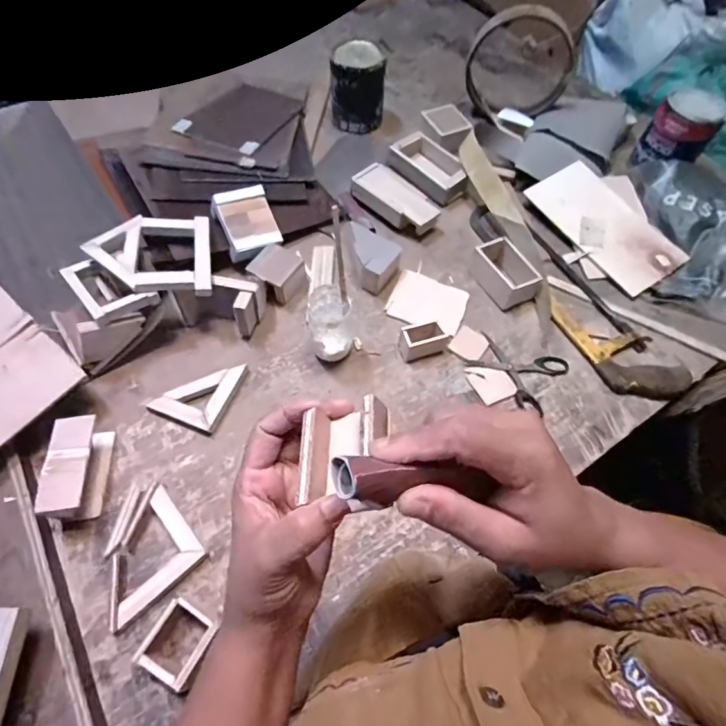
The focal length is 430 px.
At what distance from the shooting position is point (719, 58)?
42.95 inches

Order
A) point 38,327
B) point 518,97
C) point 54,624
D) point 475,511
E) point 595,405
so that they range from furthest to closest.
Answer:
point 518,97
point 595,405
point 38,327
point 54,624
point 475,511

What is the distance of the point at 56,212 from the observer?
712 millimetres

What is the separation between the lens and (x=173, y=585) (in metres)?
0.49

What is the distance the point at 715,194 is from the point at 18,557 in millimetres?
1181

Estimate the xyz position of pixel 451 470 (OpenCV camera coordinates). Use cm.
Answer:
(4.4, 5.4, 21.8)

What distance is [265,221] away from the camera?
2.316 ft

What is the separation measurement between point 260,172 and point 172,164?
0.15m

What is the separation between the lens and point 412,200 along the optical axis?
76.0cm

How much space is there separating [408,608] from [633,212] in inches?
31.07

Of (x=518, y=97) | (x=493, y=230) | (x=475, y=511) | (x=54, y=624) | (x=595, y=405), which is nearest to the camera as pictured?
(x=475, y=511)

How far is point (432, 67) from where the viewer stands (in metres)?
1.07

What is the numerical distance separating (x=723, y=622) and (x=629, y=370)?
54.0cm

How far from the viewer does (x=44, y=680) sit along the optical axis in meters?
0.43

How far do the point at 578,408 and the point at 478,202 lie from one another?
437 millimetres

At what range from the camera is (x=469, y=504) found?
213 mm

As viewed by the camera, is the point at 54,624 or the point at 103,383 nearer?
the point at 54,624

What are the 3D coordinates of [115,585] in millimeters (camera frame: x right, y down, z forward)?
(-274, 246, 480)

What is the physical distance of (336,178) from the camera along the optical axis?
836 mm

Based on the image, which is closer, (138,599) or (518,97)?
(138,599)

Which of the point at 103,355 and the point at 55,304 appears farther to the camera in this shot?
the point at 55,304

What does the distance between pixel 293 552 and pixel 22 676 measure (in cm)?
43.2

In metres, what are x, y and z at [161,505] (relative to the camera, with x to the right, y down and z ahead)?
(-0.239, 0.170, 0.516)
